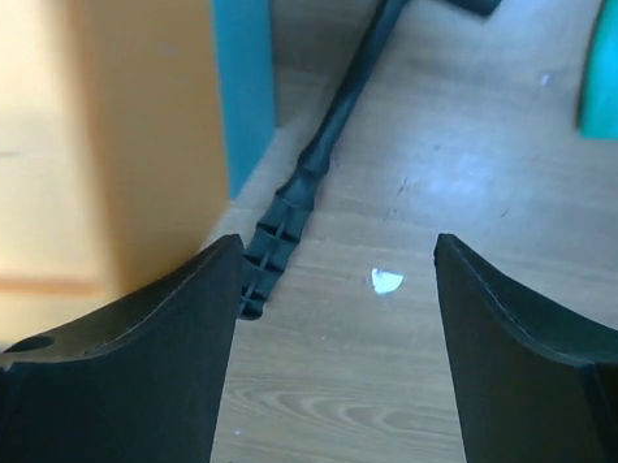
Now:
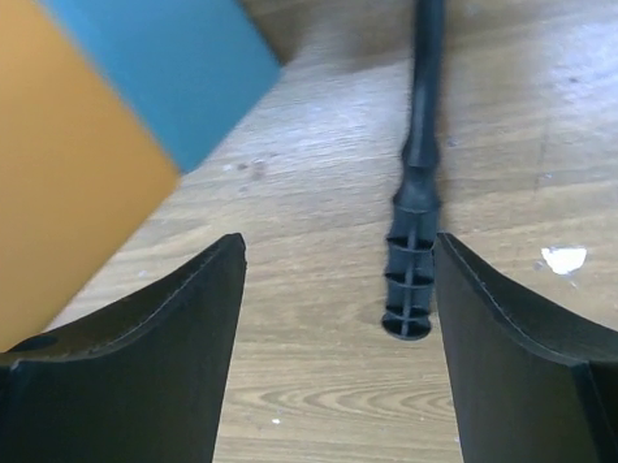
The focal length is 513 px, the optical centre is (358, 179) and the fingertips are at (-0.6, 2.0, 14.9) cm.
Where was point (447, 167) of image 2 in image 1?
[328, 182]
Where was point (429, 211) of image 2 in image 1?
[303, 209]
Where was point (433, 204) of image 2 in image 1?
[308, 205]
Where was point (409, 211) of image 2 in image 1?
[288, 204]
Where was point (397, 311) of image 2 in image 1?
[243, 291]
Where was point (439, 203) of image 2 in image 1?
[312, 207]
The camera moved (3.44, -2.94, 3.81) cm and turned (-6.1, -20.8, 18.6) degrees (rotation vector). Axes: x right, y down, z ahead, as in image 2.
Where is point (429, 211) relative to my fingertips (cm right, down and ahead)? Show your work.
Same point in image 1: (303, 209)
Lens distortion: small
Without the rotation = (303, 209) rotated by (6.1, 20.8, -18.6) degrees = (493, 140)
Shift in y = 140 - 211 = -71 px
Pixels from centre = 140 - 179 = -39 px
Depth = (focal length * move down - pixels from centre * move ahead) / shift = (513 * (-2.94) - (-39) * 3.81) / (-71) = (-1508.22 - (-148.59)) / (-71) = -1359.63 / (-71) = 19.1 cm
Right of the camera = (x - centre x) * depth / focal length = (429 - 358) * 19.1 / 513 = 2.6 cm
Down from the camera = (y - centre y) * depth / focal length = (211 - 179) * 19.1 / 513 = 1.2 cm
Offset = (right, down, depth) - fingertips = (2.6, 1.2, 19.1) - (-0.6, 2.0, 14.9) = (3.2, -0.8, 4.2) cm
Between the fingers? no
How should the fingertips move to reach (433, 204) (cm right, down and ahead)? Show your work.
Same point in image 1: (308, 205)
Lens distortion: small
Without the rotation = (308, 205) rotated by (6.1, 20.8, -18.6) degrees = (497, 135)
Shift in y = 135 - 204 = -69 px
Pixels from centre = 135 - 179 = -44 px
Depth = (focal length * move down - pixels from centre * move ahead) / shift = (513 * (-2.94) - (-44) * 3.81) / (-69) = (-1508.22 - (-167.64)) / (-69) = -1340.58 / (-69) = 19.4 cm
Right of the camera = (x - centre x) * depth / focal length = (433 - 358) * 19.4 / 513 = 2.8 cm
Down from the camera = (y - centre y) * depth / focal length = (204 - 179) * 19.4 / 513 = 0.9 cm
Offset = (right, down, depth) - fingertips = (2.8, 0.9, 19.4) - (-0.6, 2.0, 14.9) = (3.4, -1.1, 4.5) cm
Between the fingers? no
